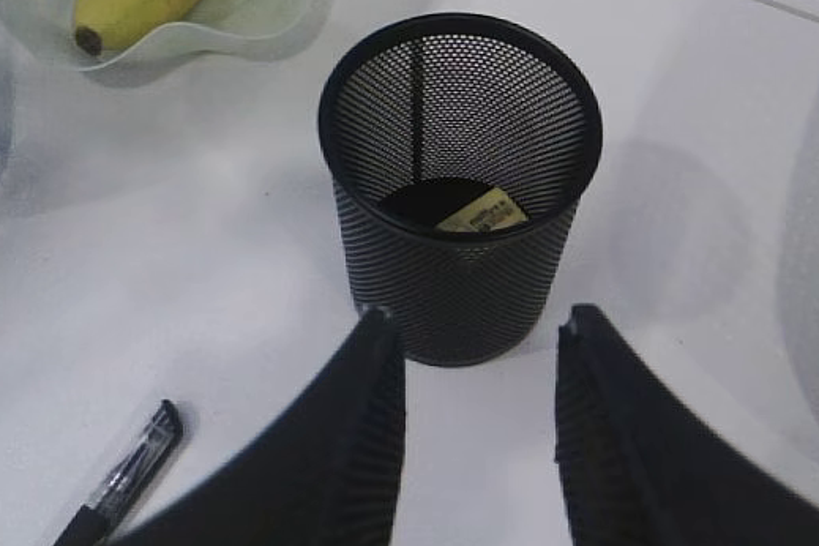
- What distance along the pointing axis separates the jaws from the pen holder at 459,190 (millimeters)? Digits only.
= 190
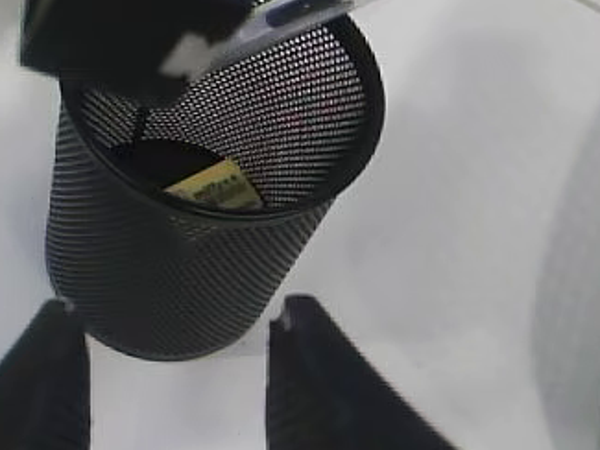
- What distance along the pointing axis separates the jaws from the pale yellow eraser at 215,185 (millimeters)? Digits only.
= 173
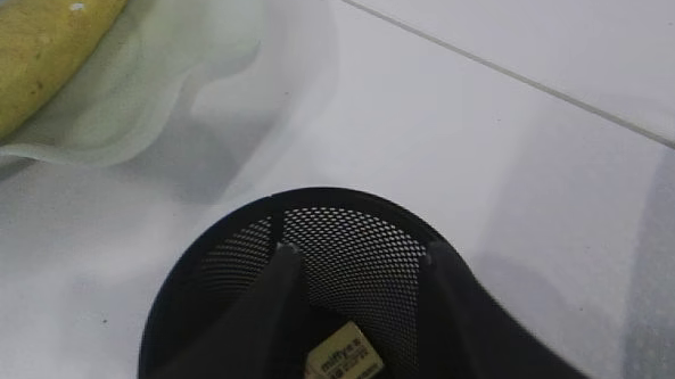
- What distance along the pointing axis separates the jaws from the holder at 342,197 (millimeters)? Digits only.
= 36
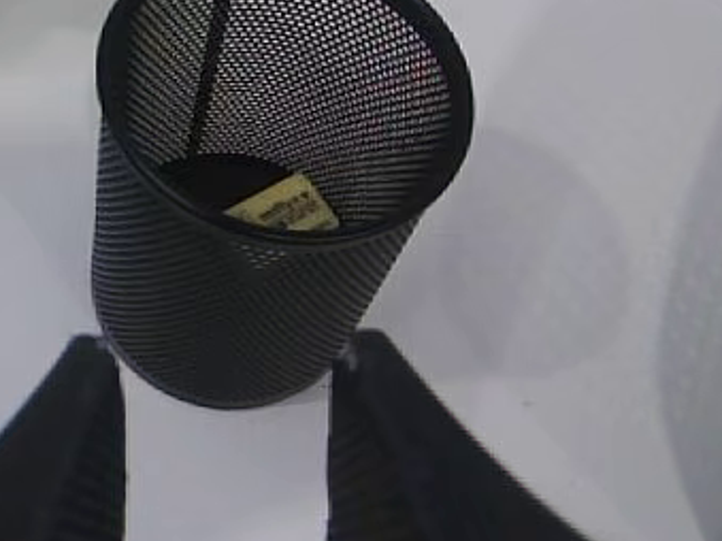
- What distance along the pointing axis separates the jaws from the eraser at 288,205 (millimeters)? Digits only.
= 173
